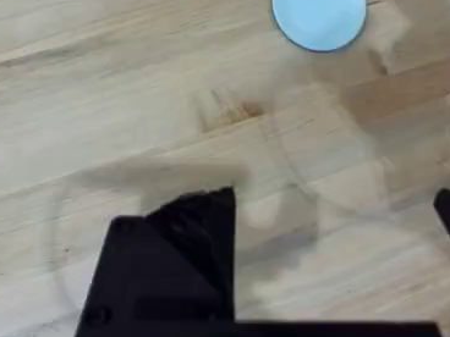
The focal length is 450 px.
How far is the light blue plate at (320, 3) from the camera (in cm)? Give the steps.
Actual span: about 11.7 cm
Opposite edges: (272, 4), (367, 4)
Apparent span = 367 - 272 = 95 px
Distance from the camera = focal length * actual span / apparent span = 450 * 11.7 / 95 = 55.4 cm
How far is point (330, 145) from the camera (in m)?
0.524
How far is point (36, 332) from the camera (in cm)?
46.1
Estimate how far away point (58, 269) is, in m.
0.469
